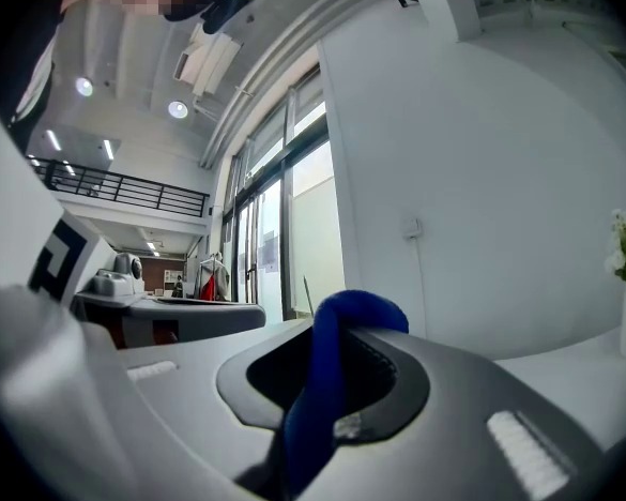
**Question:** Depth of the surface at (263, 256) from the viewer (meters)? Just the number.
**Answer:** 2.05

**Question:** Which is nearer to us in this shot, the surface at (250, 197) or the surface at (176, 224)?
**Answer:** surface at (250, 197)

**Question:** I want to know how far the surface at (300, 247) is from the camera. Give it in meters. Just the number.
**Answer:** 1.59

**Question:** Distance from camera to the surface at (231, 268): does it exceed 4.5 meters? Yes or no?
**Answer:** No

